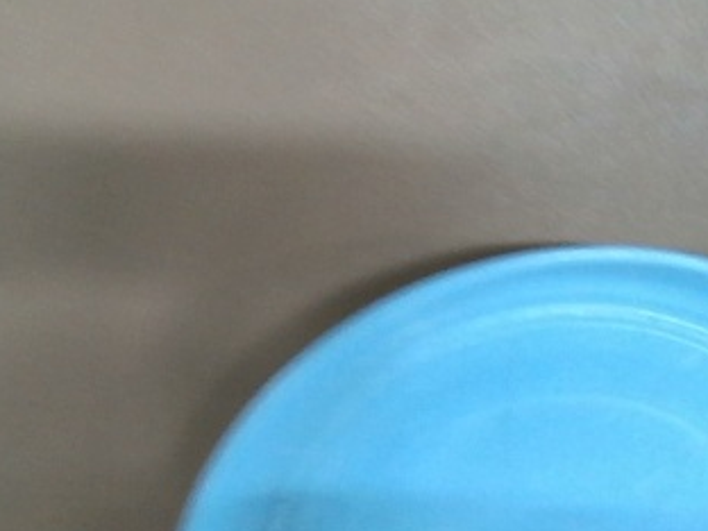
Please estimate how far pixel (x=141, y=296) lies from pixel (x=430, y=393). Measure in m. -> Around 0.073 m, point to point.
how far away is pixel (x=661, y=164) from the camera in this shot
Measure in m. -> 0.205 m or so.
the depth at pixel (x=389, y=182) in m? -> Somewhere near 0.209 m.
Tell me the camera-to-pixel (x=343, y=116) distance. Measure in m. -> I'd say 0.207 m.
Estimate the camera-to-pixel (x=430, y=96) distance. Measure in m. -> Estimated at 0.206 m.
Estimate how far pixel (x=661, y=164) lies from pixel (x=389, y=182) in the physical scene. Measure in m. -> About 0.064 m, straight-line.
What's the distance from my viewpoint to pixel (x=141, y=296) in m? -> Pixel (x=141, y=296) sits about 0.216 m away.
